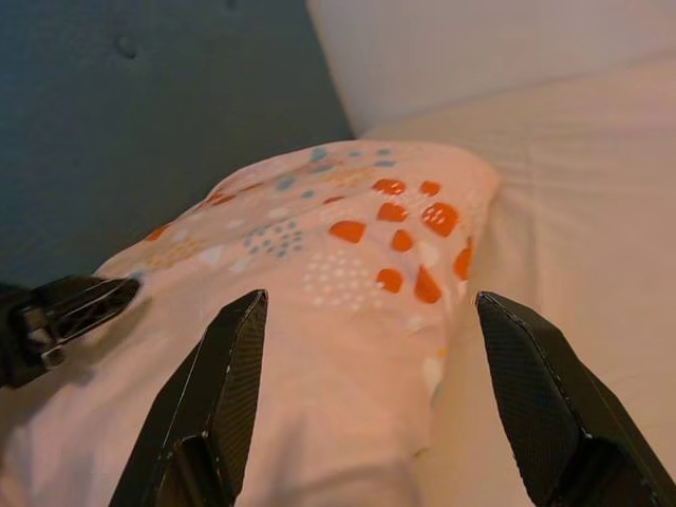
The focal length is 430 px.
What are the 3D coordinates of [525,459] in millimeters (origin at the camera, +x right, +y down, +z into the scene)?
(37, 41, 86)

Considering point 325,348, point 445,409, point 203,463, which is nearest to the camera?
point 203,463

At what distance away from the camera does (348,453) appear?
233 millimetres

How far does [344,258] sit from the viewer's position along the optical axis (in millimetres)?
332

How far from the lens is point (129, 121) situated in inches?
18.15

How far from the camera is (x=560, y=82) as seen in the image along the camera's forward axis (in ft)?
2.573

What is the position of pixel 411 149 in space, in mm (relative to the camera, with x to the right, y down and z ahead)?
(86, -118, 507)

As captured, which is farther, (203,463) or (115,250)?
(115,250)

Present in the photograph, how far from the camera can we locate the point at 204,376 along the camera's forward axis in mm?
76

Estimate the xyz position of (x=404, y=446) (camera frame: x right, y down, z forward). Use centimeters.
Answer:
(3.8, 11.4, 25.1)

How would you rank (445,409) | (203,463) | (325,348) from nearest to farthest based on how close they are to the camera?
1. (203,463)
2. (325,348)
3. (445,409)

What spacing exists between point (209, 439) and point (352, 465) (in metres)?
0.184

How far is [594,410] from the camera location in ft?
0.232

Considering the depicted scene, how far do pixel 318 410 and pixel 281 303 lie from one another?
0.271ft

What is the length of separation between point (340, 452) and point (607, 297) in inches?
10.47

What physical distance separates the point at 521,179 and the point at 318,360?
1.323ft

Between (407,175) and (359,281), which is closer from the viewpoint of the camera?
(359,281)

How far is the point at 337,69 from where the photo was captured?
86.0 cm

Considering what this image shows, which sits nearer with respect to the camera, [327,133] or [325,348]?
[325,348]

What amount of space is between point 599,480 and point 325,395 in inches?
7.65

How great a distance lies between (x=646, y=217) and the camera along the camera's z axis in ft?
1.363

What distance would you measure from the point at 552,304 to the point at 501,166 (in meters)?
0.276

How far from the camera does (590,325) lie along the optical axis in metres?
0.344
